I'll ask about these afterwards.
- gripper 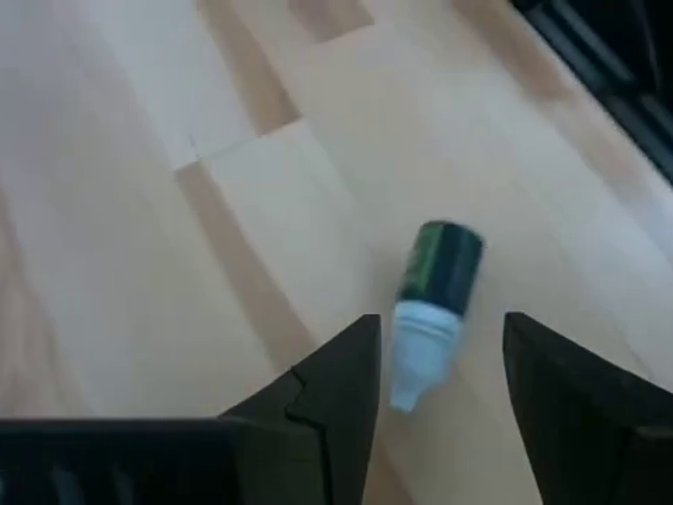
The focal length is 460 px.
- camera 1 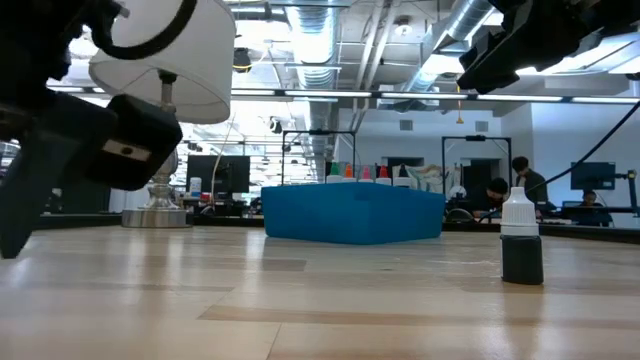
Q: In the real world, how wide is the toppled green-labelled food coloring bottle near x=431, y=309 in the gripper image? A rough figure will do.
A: 18 mm.
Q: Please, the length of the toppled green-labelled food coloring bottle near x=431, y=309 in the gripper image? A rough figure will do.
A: 50 mm.
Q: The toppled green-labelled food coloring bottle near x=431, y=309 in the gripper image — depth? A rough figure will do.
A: 115 mm.
